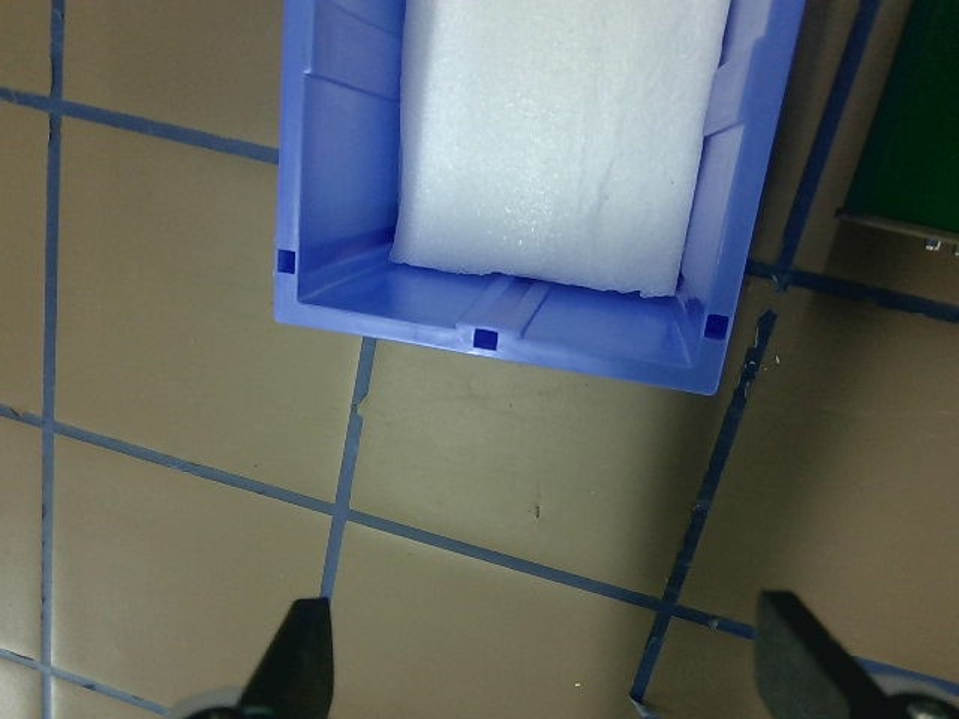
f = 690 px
Along the approach direction, how far is the foam at <555, 113> past the fingertips in m? Answer in a sentence.
It's 0.235 metres.

Left/right offset of the foam at <555, 113> with respect to the end effector in m? Answer in a sentence.
I'd say 0.026 metres right.

Camera frame question: should the TCP go up or down to point at the foam at <555, 113>? Answer in a sentence.
Camera frame says up.

